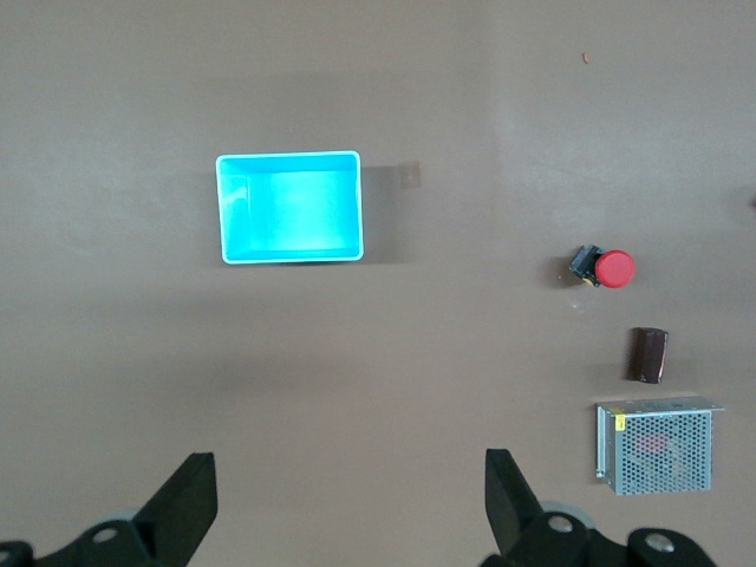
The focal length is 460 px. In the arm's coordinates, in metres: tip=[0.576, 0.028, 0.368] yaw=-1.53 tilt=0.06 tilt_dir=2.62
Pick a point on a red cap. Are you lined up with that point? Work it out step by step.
Red cap: pixel (616, 266)
Spot straight below the gripper: (383, 297)
Error right in the picture ≈ 0.235 m
Error up in the picture ≈ 0.038 m
Picture right, in the arm's axes = (cos(yaw), sin(yaw)) = (cos(-1.53), sin(-1.53)) = (0.041, -0.999)
Picture up, in the arm's axes = (-sin(yaw), cos(yaw)) = (0.999, 0.041)
Move = error right · picture right + error up · picture up = 0.235 · (0.041, -0.999) + 0.038 · (0.999, 0.041) = (0.048, -0.233) m
Goal = tip + move = (0.576, 0.028) + (0.048, -0.233) = (0.624, -0.205) m
Distance to move = √(0.048² + (-0.233)²) = 0.238 m
Lined up (within 0.02 m)? 0.238 ≥ 0.02, so no
